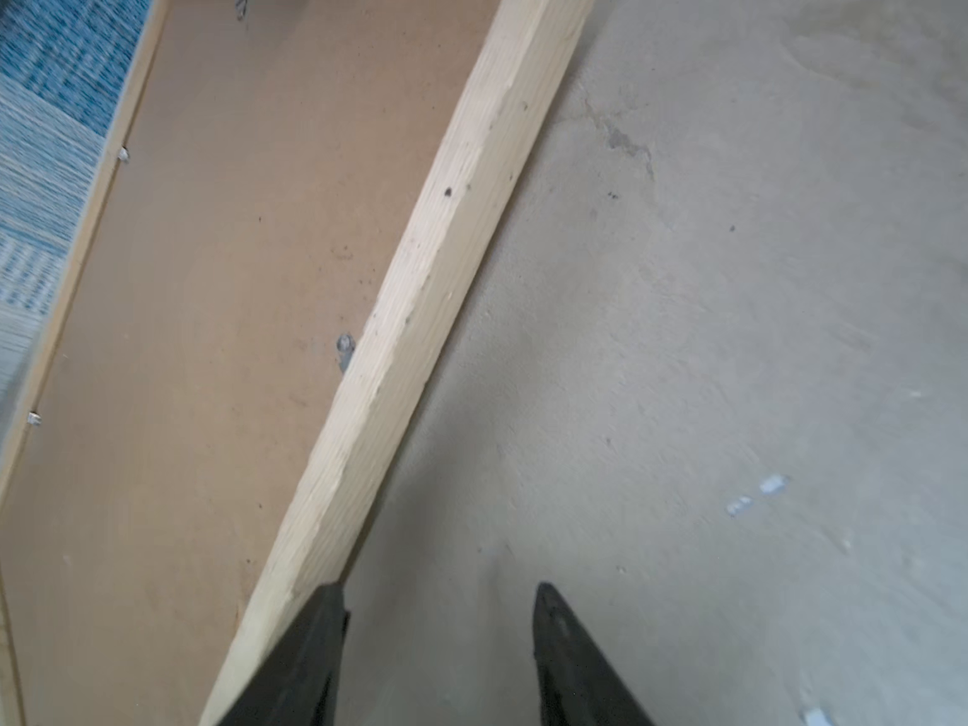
Within 50 mm, is the end effector aimed at the brown backing board at (299, 103)?
No

Measured only along the gripper's pointing direction, how far away from the fingertips is the brown backing board at (299, 103)?
166 mm

